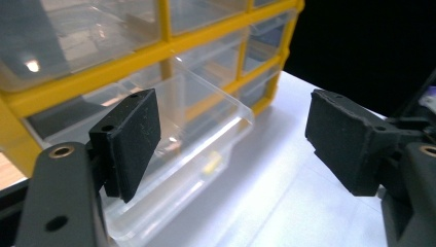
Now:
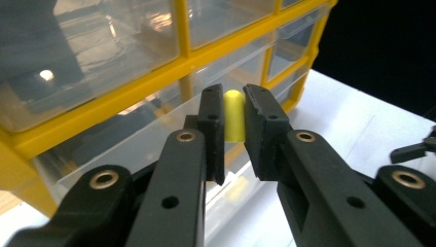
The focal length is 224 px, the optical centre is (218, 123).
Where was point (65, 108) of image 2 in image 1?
[55, 76]
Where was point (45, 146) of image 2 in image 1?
[36, 108]
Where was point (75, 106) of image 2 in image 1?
[65, 75]
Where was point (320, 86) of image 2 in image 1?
[293, 86]
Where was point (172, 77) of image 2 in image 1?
[152, 59]
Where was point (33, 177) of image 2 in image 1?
[23, 135]
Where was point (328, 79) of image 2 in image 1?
[301, 81]
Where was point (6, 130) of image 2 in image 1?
[1, 89]
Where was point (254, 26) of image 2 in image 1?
[229, 21]
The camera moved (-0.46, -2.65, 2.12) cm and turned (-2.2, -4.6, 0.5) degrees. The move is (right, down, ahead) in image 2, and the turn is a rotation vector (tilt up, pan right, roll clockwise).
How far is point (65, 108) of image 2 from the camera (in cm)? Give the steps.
Match in image 1: (55, 76)
Lens distortion: small
Without the rotation = (55, 76) rotated by (2.2, 4.6, -0.5) degrees = (79, 71)
Disparity in y = 71 − 108 = -37 px
Pixels from centre = 71 − 123 = -52 px
Depth = (focal length × move down − pixels from centre × move ahead) / disparity = (224 × (-2.65) − (-52) × 2.12) / (-37) = (-593.6 − (-110.24)) / (-37) = -483.36 / (-37) = 13.1 cm
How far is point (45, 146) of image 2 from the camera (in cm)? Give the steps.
Match in image 1: (36, 108)
Lens distortion: small
Without the rotation = (36, 108) rotated by (2.2, 4.6, -0.5) degrees = (63, 102)
Disparity in y = 102 − 146 = -44 px
Pixels from centre = 102 − 123 = -21 px
Depth = (focal length × move down − pixels from centre × move ahead) / disparity = (224 × (-2.65) − (-21) × 2.12) / (-44) = (-593.6 − (-44.52)) / (-44) = -549.08 / (-44) = 12.5 cm
